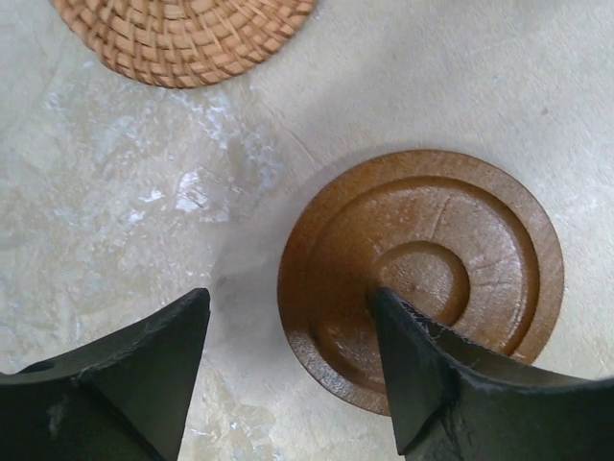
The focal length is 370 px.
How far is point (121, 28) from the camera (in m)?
0.132
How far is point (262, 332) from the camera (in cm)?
16.1
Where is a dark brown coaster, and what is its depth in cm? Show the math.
Position in the image: (436, 226)
Edges: (282, 321), (550, 225)
Size in the image = √((550 − 282)² + (321 − 225)²) = 285 px
True size ≈ 10.9 cm
Distance = focal length × true size / size in the image = 370 × 10.9 / 285 = 14.2 cm
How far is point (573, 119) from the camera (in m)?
0.137
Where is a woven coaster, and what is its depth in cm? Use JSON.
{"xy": [171, 43], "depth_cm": 13.2}
